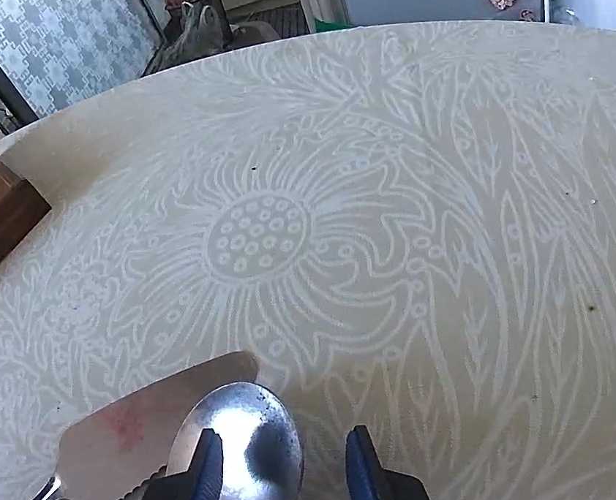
**Question:** Pixel <482, 98> — depth?
**Answer:** 21.4 cm.

**Question:** Depth difference? pixel <171, 273> vs. pixel <484, 401>.
**Answer:** 6.4 cm.

**Question:** How far is pixel <108, 6> from where the picture was taken?
**Answer:** 124.6 cm.

**Question:** nearer the camera? pixel <189, 10> or pixel <267, 105>
**Answer:** Pixel <267, 105>.

**Question:** What's the distance to pixel <249, 85> from the camera position?
**Answer:** 27.4 cm.

**Question:** Straight-line distance, pixel <189, 10> to pixel <249, 85>?
**Answer:** 150.6 cm.

**Question:** Judging from the image, how far is pixel <482, 98> from pixel <108, 6>?
**Answer:** 147.8 cm.

